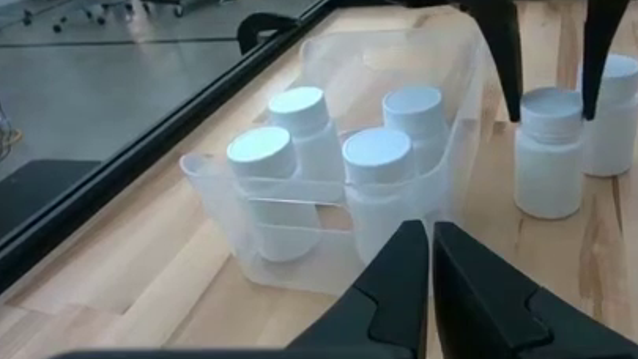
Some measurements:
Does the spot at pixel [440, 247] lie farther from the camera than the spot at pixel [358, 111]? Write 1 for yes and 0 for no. 0
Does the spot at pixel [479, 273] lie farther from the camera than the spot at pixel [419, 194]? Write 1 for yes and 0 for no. 0
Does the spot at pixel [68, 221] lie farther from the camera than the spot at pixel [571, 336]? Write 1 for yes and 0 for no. 1
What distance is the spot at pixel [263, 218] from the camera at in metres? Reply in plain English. Its depth is about 0.267 meters.
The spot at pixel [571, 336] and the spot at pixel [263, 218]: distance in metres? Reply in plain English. ~0.216 meters
